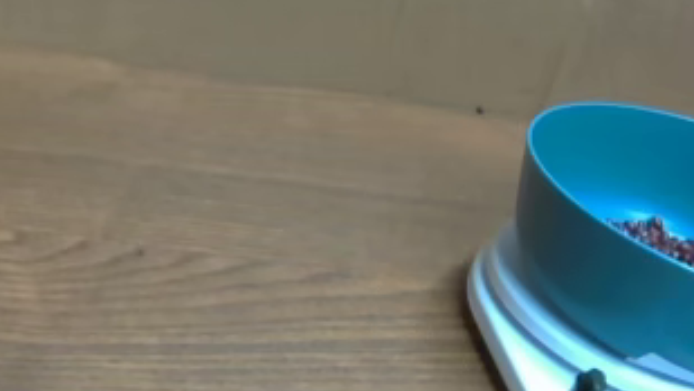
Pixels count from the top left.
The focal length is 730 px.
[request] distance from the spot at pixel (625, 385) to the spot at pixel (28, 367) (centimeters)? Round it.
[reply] About 26 cm.
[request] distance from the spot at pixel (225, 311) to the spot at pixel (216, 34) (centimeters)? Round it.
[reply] About 30 cm.
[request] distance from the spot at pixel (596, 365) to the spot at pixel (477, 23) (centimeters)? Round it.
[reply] About 35 cm.
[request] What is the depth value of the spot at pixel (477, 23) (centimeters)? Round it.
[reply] About 62 cm.
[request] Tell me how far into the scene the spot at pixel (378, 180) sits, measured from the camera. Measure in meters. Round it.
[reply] About 0.51 m.
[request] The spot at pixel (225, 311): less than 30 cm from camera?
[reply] No.
